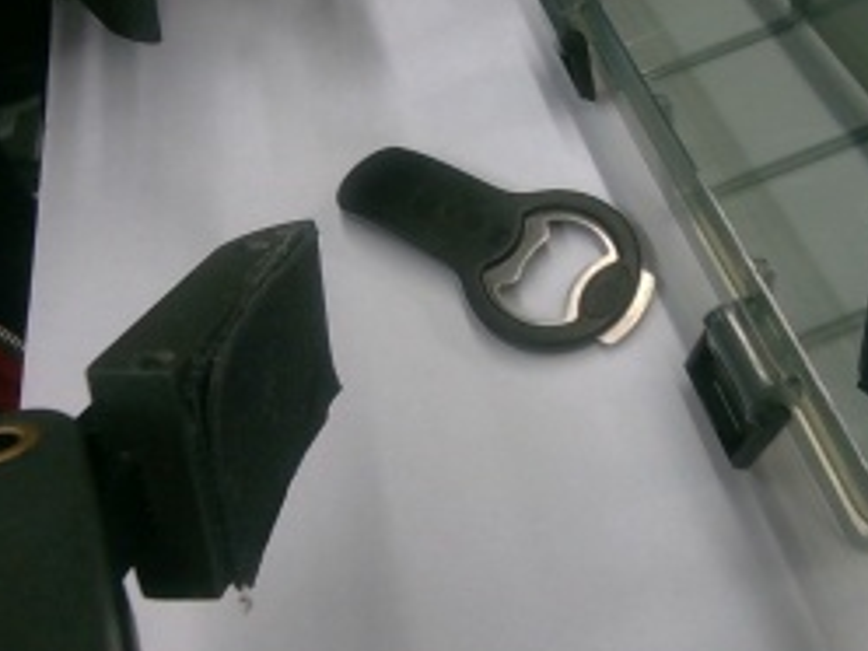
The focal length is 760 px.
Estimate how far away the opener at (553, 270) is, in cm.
21.1
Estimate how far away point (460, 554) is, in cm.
16.9
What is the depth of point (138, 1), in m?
0.189
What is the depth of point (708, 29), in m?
0.236
